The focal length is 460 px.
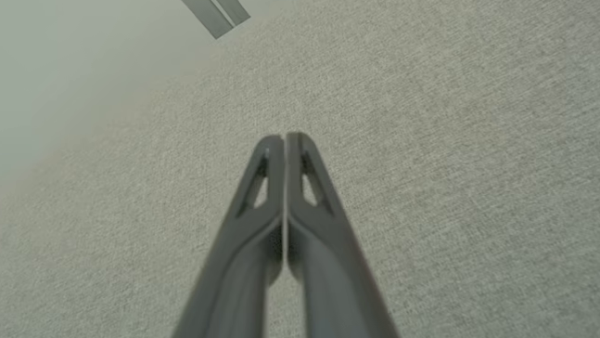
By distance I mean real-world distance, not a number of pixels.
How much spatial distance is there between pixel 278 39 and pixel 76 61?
0.582 metres

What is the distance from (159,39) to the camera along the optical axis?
2.558 feet

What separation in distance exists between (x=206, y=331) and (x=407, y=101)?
20.4 cm

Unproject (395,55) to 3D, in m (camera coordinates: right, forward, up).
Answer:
(0.057, 0.274, 0.068)

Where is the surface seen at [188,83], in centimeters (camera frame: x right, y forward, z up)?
(-10.4, 41.6, 8.0)

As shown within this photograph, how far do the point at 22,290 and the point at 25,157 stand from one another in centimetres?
70.2

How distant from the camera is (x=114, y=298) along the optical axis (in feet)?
0.920

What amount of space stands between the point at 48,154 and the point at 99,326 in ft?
1.074

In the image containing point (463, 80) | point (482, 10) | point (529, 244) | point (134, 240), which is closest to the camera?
point (529, 244)

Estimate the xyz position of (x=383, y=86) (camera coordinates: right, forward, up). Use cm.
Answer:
(4.8, 26.2, 4.7)

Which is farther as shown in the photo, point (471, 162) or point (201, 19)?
point (201, 19)

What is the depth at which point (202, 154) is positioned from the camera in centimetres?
31.9

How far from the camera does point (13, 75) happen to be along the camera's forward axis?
799 millimetres

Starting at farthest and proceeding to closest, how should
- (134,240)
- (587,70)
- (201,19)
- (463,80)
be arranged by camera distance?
(201,19), (134,240), (463,80), (587,70)

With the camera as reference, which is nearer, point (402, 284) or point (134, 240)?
point (402, 284)

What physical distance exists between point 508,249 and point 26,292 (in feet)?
1.088

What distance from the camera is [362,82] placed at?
275mm

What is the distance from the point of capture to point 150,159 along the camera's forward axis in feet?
1.172

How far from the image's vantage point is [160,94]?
440 mm

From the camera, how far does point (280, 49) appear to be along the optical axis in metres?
0.354

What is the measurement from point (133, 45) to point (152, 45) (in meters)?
0.035

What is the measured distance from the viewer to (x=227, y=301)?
0.223ft

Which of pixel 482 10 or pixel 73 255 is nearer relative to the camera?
pixel 482 10
